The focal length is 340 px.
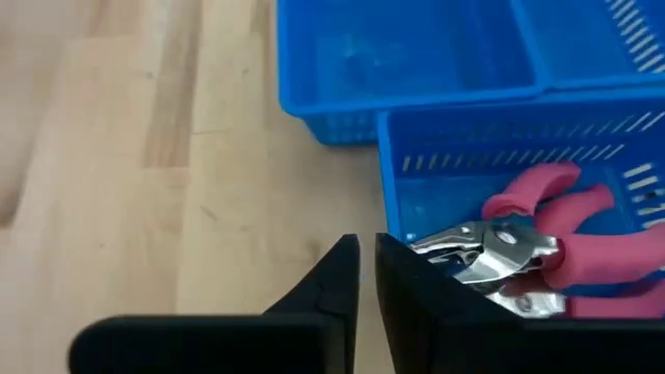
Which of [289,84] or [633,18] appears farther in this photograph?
[633,18]

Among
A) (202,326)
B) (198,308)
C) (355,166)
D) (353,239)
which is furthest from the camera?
(355,166)

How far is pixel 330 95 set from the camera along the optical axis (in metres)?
0.207

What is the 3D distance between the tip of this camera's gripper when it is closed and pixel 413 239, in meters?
0.072

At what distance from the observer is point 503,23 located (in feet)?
0.536

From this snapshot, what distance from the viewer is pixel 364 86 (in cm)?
20.9

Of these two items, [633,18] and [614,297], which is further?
[633,18]

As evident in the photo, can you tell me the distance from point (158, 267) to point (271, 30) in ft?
0.553

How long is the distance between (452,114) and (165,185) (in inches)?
6.19

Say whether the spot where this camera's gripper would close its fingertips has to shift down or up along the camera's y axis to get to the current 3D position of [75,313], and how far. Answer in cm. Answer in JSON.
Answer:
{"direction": "down", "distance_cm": 4.4}

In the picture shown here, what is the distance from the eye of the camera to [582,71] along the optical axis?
0.210 metres

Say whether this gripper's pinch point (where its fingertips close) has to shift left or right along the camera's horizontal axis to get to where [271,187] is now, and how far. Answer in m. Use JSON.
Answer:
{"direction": "left", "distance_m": 0.045}

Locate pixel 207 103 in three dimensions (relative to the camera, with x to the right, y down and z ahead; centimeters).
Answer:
(-7.9, -5.4, 21.1)

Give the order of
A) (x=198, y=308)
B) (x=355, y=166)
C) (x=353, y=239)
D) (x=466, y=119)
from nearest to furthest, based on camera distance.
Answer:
(x=353, y=239) < (x=466, y=119) < (x=198, y=308) < (x=355, y=166)

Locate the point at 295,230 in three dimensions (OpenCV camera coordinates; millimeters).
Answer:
(-20, 22, 179)

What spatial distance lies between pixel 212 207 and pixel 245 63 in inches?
3.94

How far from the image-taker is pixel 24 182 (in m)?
0.194

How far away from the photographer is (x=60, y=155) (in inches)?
7.88

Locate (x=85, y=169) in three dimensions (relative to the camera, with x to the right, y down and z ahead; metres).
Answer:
(-0.146, -0.011, 0.196)

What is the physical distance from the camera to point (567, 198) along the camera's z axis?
160 mm

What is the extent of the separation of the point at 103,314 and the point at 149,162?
0.277ft

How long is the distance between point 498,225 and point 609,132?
0.082m

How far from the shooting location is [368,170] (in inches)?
7.50

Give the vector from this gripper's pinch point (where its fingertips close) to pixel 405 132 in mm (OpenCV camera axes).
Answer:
(22, -44, 41)

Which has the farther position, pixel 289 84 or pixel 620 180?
pixel 620 180

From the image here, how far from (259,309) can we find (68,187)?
5.30 inches

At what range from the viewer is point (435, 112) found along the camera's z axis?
0.140 m
